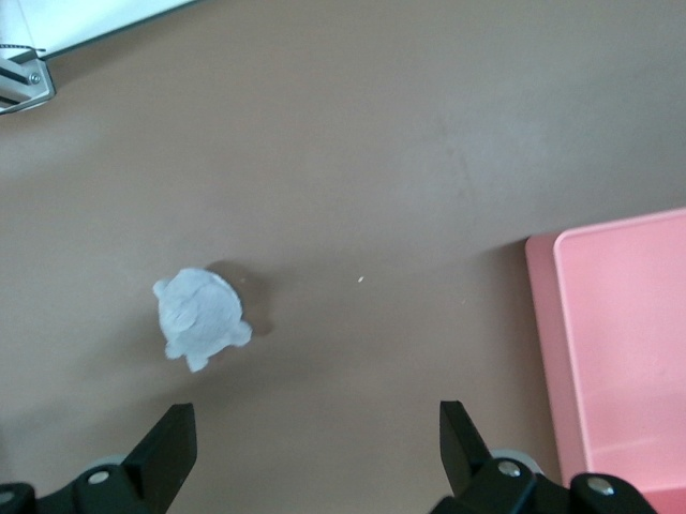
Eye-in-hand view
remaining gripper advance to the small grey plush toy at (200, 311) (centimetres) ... 27.8
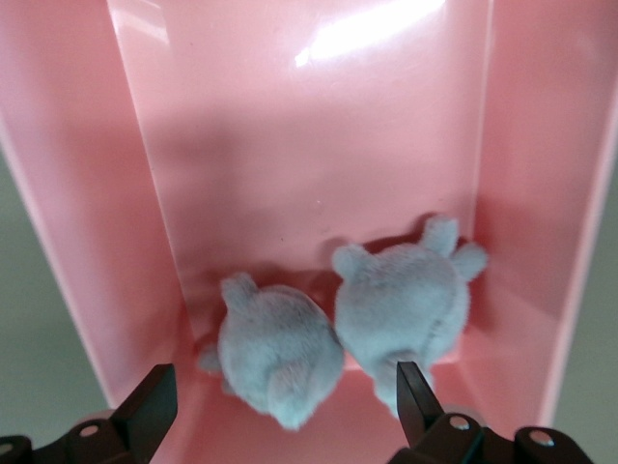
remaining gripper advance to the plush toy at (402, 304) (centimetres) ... 5.5
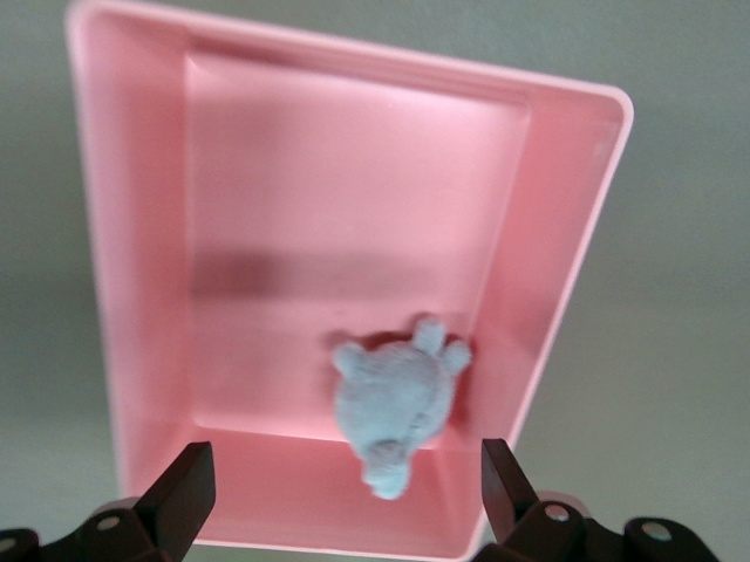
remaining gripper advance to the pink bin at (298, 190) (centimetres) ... 15.4
